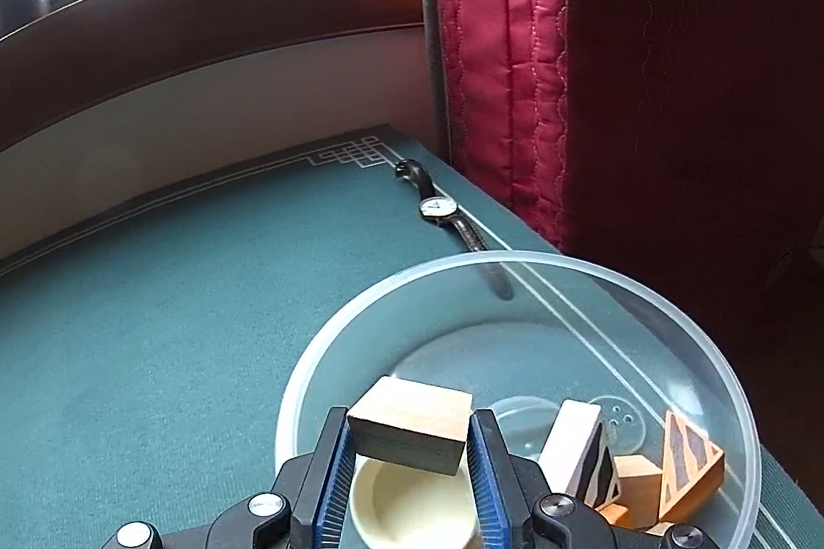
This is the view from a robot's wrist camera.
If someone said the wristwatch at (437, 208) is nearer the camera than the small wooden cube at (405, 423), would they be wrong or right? Wrong.
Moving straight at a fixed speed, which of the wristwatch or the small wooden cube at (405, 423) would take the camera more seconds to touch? The wristwatch.
